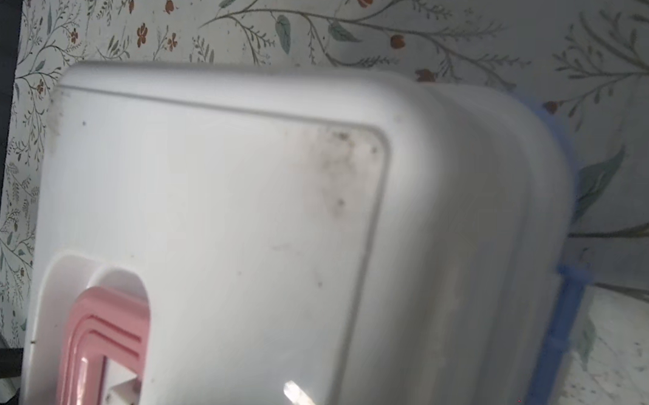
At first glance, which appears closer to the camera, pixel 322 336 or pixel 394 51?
pixel 322 336

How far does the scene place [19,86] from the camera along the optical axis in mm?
492

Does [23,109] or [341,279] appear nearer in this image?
[341,279]

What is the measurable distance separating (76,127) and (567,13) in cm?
17.3

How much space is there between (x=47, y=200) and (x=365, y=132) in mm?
111

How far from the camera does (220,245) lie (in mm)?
77

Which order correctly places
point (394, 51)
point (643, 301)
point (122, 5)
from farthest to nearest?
1. point (122, 5)
2. point (394, 51)
3. point (643, 301)

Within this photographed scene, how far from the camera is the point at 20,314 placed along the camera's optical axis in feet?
1.548

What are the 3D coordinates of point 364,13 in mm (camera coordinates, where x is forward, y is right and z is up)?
(214, 19, 88)

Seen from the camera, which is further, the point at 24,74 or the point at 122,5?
the point at 24,74

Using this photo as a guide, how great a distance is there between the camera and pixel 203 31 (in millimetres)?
289

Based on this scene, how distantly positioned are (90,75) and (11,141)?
0.517 m

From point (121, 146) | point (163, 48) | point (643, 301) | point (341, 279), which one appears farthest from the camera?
point (163, 48)

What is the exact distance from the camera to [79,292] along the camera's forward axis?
12.0cm

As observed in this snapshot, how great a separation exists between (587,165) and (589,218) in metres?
0.018

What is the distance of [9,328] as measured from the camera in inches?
19.39

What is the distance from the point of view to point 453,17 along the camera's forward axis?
0.188 meters

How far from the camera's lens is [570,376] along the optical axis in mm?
151

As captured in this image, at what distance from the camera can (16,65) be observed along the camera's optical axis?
502 mm

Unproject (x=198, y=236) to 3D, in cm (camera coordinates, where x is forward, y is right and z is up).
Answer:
(8.1, -2.6, -0.7)

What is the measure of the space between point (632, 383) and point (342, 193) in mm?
142

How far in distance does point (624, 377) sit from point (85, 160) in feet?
0.604

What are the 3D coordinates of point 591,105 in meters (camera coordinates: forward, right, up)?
(0.156, 0.095, 0.032)
